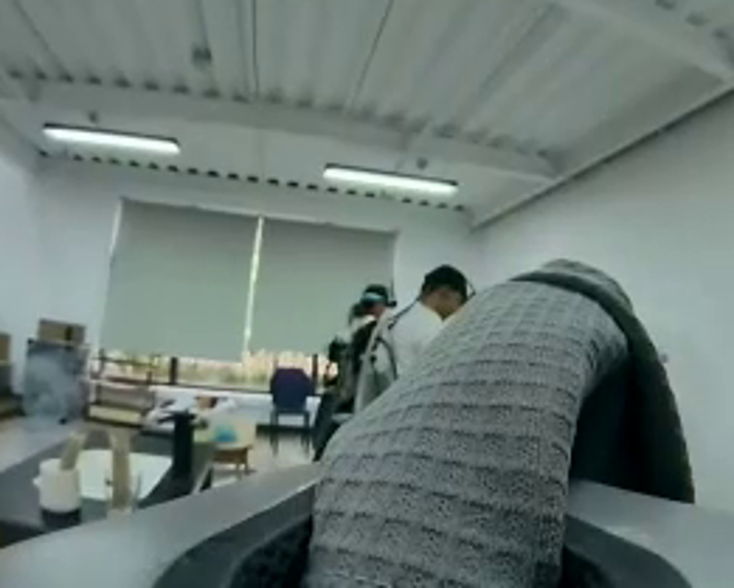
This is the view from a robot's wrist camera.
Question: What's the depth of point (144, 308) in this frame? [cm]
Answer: 481 cm

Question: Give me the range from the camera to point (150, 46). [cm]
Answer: 241 cm

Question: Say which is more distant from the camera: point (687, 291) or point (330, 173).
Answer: Point (330, 173)

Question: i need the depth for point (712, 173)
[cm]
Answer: 215 cm

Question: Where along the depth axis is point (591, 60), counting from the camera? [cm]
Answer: 220 cm

